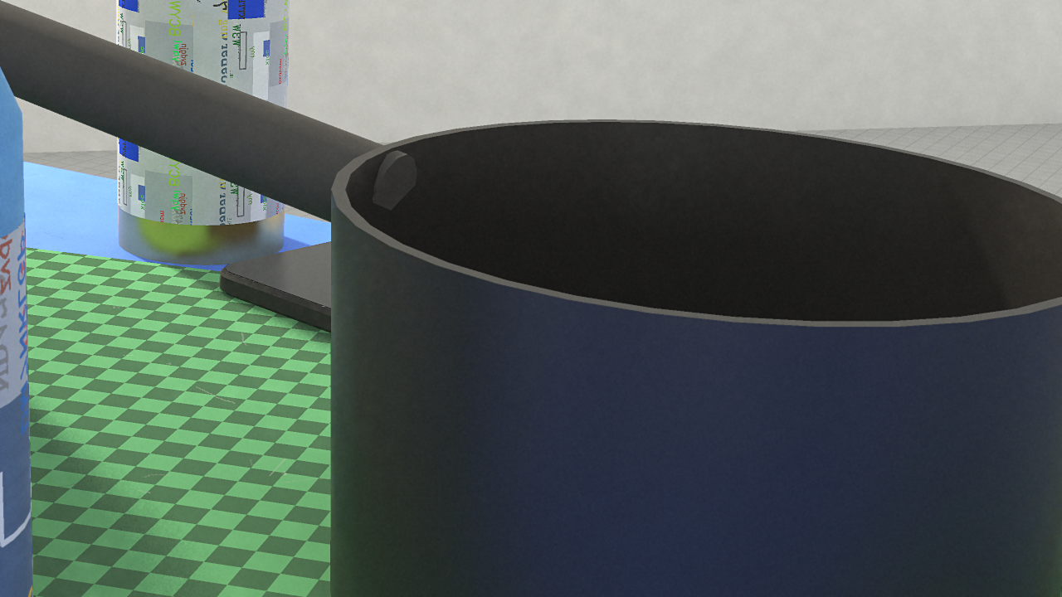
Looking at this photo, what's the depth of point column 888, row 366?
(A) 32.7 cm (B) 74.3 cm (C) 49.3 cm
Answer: A
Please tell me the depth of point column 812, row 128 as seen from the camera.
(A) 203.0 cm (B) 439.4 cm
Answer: B
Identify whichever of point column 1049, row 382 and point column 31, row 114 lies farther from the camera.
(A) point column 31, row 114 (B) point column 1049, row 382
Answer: A
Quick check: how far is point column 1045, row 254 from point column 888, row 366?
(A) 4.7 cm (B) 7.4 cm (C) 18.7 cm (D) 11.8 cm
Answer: D
